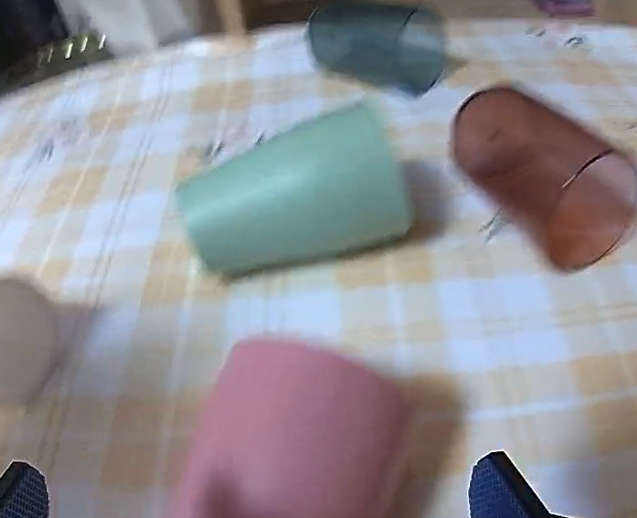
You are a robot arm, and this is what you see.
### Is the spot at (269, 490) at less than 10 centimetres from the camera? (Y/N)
N

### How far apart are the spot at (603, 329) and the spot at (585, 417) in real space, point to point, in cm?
5.1

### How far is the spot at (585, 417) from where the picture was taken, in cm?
21.5

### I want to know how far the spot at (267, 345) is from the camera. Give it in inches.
6.7

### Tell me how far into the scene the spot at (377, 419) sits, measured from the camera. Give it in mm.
163

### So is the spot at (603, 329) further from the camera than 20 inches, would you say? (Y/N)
N

